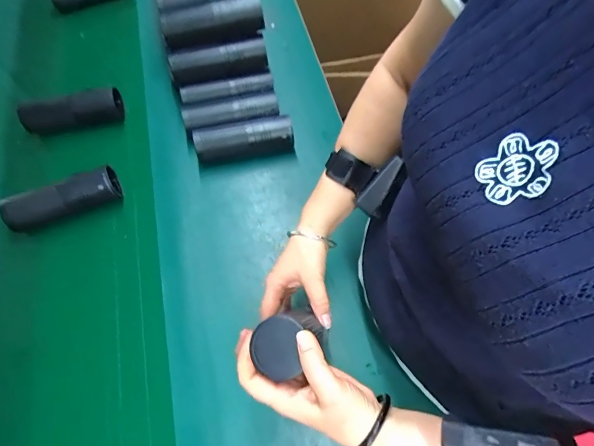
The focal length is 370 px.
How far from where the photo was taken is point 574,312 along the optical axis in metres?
0.152

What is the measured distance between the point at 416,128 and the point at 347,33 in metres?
1.429

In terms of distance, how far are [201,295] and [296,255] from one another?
0.195 m

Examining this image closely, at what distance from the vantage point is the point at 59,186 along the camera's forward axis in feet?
1.845

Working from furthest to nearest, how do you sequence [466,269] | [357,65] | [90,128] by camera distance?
1. [357,65]
2. [90,128]
3. [466,269]

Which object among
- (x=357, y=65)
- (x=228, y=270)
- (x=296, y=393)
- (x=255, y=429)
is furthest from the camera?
(x=357, y=65)

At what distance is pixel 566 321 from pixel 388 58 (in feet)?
1.063

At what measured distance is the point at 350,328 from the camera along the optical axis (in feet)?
1.670

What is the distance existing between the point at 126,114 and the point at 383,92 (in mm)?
514

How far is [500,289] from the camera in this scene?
0.180 m

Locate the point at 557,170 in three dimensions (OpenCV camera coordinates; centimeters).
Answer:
(12.0, -2.4, 16.8)

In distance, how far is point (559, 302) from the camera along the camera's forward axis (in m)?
0.157

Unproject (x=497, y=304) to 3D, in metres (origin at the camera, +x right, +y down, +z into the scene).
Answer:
(0.100, 0.041, 0.182)

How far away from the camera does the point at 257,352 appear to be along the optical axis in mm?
310

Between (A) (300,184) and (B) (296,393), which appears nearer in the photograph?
(B) (296,393)

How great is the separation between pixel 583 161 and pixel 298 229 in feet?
0.974

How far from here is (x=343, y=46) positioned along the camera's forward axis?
146.4 cm

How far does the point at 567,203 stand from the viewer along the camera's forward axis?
6.41 inches

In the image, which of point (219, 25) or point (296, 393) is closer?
point (296, 393)

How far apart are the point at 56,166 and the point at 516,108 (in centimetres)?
75.0

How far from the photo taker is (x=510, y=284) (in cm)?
17.5

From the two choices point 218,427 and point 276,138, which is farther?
point 276,138

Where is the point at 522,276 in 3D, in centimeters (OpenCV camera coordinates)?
(10.5, 2.5, 17.0)
